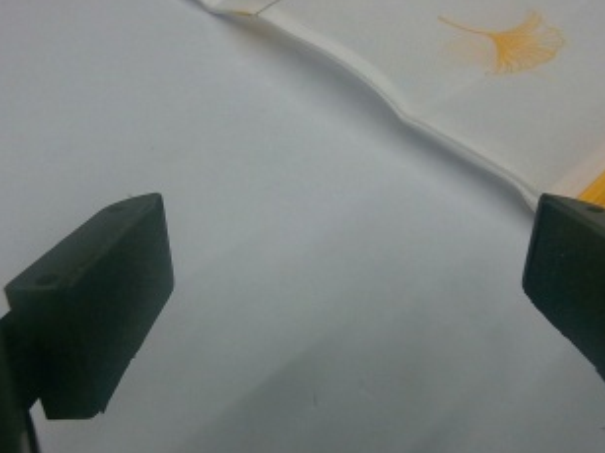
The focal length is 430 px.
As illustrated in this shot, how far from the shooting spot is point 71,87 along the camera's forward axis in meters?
0.233

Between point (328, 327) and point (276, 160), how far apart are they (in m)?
0.080

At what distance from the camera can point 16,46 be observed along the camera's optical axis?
0.270m

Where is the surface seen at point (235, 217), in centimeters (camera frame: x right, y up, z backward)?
(-2.5, 0.3, -16.4)

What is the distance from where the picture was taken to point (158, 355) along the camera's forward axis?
132mm

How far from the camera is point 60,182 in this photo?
0.187m

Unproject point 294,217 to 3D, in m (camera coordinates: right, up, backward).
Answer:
(-0.003, 0.003, -0.161)

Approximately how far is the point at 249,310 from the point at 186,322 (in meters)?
0.020

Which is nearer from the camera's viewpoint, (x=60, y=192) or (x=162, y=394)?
(x=162, y=394)

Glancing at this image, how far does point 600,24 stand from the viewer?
0.712 feet

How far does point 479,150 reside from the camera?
17.3 centimetres

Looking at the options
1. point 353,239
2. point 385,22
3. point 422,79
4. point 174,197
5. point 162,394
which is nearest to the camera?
point 162,394

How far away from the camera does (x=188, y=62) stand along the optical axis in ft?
0.785

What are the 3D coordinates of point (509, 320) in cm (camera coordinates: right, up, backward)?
(6.3, -2.9, -12.8)

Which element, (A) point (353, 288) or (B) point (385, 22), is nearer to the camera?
(A) point (353, 288)

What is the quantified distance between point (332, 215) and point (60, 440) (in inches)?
4.26

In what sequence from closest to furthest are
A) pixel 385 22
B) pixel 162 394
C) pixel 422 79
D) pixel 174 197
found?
pixel 162 394 → pixel 174 197 → pixel 422 79 → pixel 385 22

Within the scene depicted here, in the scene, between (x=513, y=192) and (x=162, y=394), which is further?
(x=513, y=192)

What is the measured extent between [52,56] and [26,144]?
0.084 metres

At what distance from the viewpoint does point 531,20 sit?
0.733 feet

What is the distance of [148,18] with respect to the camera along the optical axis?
10.91 inches

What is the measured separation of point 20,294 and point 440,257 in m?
0.120

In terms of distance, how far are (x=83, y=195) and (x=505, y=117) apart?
0.598ft
